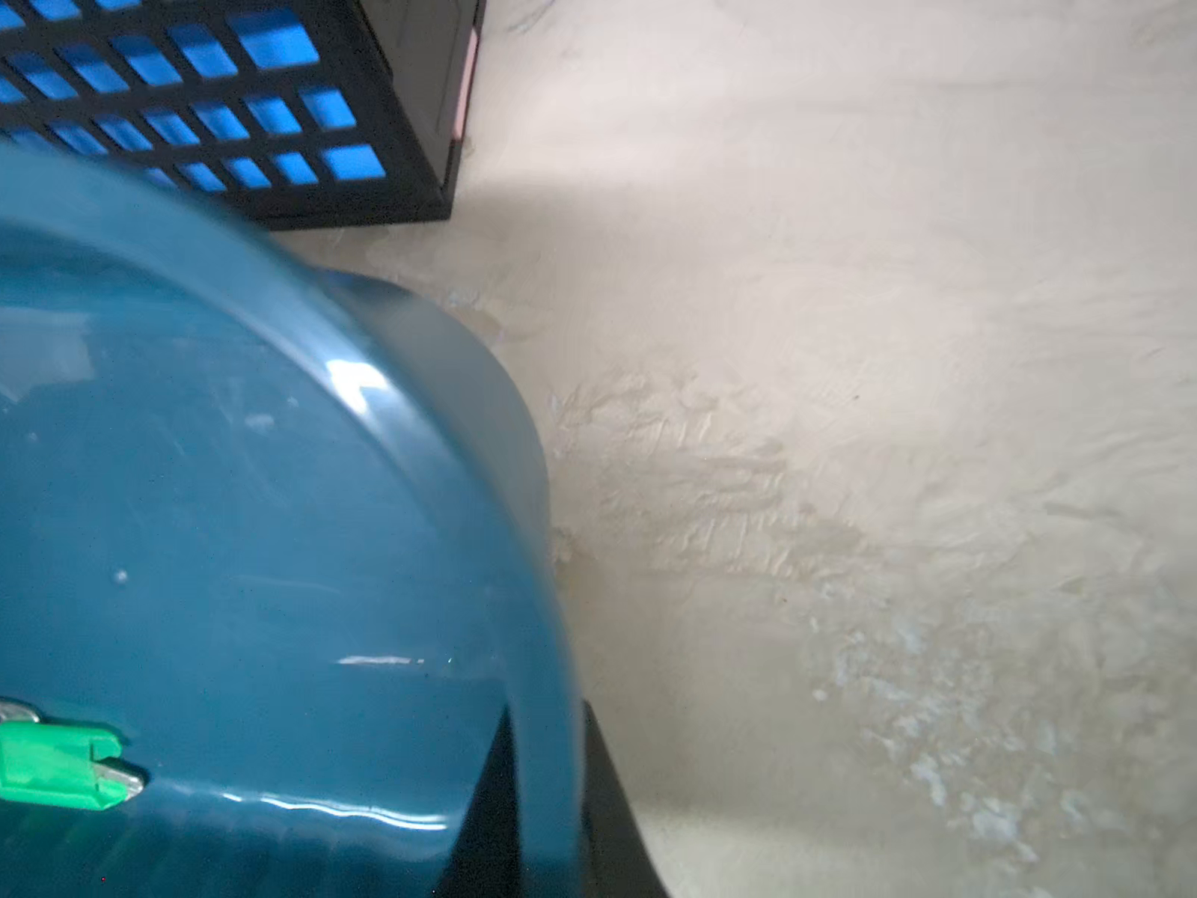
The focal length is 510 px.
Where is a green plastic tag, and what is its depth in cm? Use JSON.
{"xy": [40, 762], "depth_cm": 14.3}
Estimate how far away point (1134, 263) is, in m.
0.15
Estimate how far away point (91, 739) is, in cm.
14.3
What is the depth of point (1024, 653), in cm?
12.8
